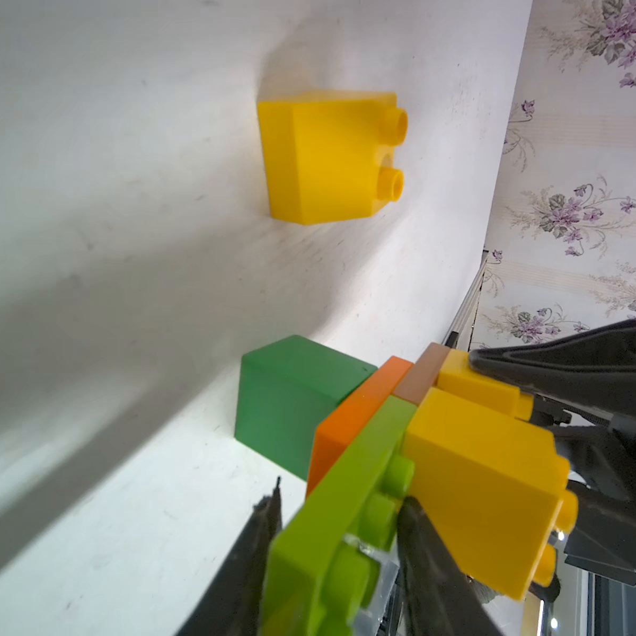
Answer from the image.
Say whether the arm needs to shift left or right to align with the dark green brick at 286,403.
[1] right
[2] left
[2]
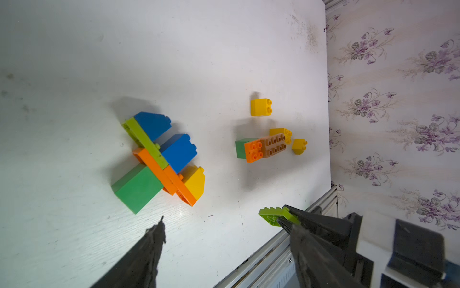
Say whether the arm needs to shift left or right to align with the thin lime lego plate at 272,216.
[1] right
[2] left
[1]
